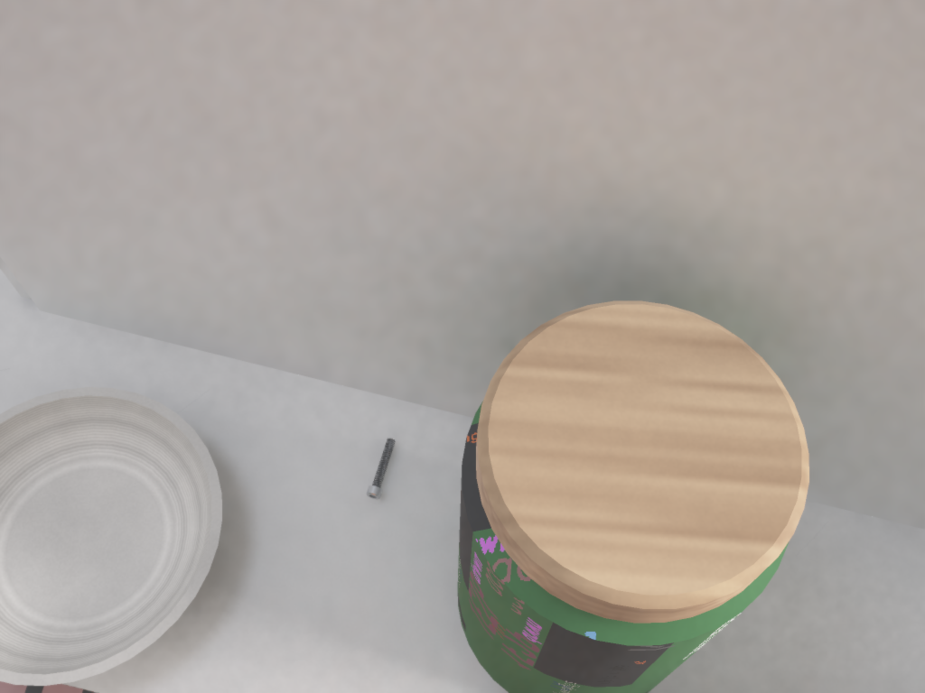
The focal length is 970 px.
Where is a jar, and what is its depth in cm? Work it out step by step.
Location: (622, 497)
Edges: (461, 496), (806, 496)
Apparent size = 806 − 461 = 345 px
True size ≈ 6.7 cm
Distance = focal length × true size ÷ apparent size = 970 × 6.7 ÷ 345 = 18.8 cm
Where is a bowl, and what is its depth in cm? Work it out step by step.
Location: (98, 531)
Edges: (111, 388), (111, 668)
Apparent size = 668 − 388 = 280 px
True size ≈ 8.5 cm
Distance = focal length × true size ÷ apparent size = 970 × 8.5 ÷ 280 = 29.4 cm
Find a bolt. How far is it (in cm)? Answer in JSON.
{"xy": [380, 471], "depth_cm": 30.9}
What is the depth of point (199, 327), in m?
0.317
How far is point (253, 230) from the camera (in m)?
0.255
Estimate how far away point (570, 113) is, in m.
0.186
